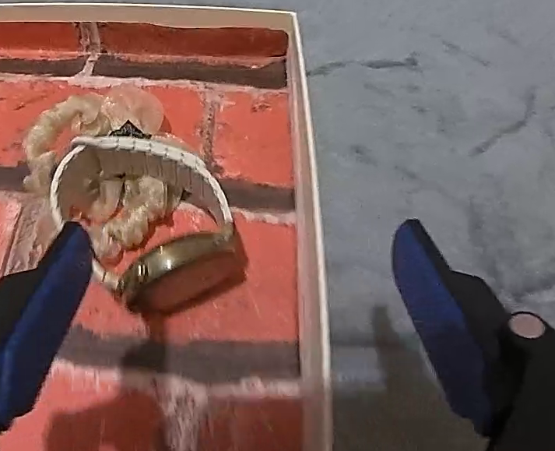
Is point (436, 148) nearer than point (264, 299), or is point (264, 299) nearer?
point (264, 299)

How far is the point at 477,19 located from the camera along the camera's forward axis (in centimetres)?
31.8

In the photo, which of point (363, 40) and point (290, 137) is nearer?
point (290, 137)

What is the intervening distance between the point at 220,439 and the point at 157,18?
21.7 centimetres

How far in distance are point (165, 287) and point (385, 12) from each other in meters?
0.252

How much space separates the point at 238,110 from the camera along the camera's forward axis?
247mm

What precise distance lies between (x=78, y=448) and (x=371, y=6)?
318mm

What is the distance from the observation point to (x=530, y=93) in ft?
0.911

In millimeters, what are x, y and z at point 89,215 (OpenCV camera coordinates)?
(-78, -2, 193)

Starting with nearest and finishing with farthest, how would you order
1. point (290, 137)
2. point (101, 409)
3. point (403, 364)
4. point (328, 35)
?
1. point (101, 409)
2. point (403, 364)
3. point (290, 137)
4. point (328, 35)

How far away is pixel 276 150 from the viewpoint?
235mm

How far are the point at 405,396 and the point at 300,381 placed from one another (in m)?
0.043

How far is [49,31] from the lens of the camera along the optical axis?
0.247 m

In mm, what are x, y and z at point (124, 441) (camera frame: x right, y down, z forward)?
(-52, 82, 158)

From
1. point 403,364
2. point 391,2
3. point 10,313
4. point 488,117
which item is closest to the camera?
point 10,313

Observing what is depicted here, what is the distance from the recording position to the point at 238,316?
189 mm

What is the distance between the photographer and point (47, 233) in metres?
0.196

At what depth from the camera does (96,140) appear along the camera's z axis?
181 mm

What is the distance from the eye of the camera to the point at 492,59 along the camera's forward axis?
293 mm

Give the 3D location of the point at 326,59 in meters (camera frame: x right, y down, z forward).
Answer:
(0.031, -0.099, 0.277)

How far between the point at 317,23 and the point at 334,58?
36mm

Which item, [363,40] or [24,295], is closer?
[24,295]

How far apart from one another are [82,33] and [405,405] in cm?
25.6
